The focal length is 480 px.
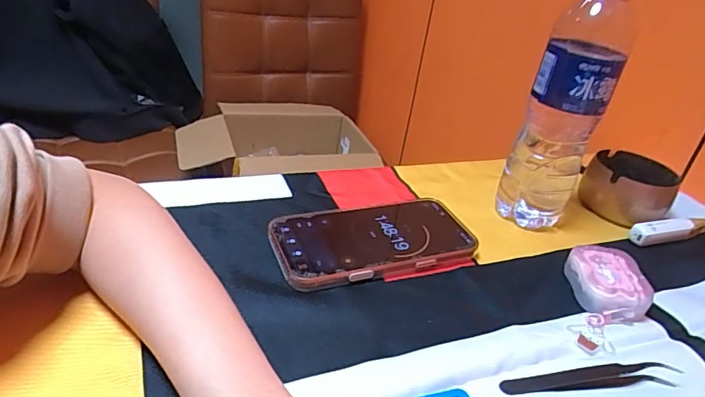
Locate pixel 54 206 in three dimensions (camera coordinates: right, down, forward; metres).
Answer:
(-0.177, 0.005, 0.287)

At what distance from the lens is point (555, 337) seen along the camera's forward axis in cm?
34.3

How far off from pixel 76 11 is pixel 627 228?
118.2 centimetres

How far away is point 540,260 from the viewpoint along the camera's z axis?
1.397 feet

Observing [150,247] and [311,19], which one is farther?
[311,19]

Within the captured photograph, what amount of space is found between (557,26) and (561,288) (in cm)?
21.5

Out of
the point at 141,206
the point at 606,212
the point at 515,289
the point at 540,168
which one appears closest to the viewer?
the point at 141,206

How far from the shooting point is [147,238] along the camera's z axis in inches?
11.61

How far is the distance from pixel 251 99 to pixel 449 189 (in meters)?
0.82

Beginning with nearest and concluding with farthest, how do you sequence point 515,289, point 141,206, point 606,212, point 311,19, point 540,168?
1. point 141,206
2. point 515,289
3. point 540,168
4. point 606,212
5. point 311,19

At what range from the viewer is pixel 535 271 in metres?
0.41

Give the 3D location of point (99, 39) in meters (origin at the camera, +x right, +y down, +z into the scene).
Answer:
(-0.591, -0.371, 1.130)

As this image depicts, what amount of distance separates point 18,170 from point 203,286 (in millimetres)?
116

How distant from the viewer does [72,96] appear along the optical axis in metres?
1.24

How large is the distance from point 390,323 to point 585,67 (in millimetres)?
249

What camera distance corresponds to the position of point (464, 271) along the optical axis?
1.300ft

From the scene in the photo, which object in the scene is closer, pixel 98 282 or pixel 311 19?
pixel 98 282

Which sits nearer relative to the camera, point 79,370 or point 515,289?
point 79,370

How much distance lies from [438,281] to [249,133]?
0.84m

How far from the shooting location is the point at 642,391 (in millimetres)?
312

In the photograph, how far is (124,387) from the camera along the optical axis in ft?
0.88

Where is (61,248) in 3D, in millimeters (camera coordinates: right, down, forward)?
(-179, 31, 298)

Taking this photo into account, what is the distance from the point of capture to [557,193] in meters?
0.46
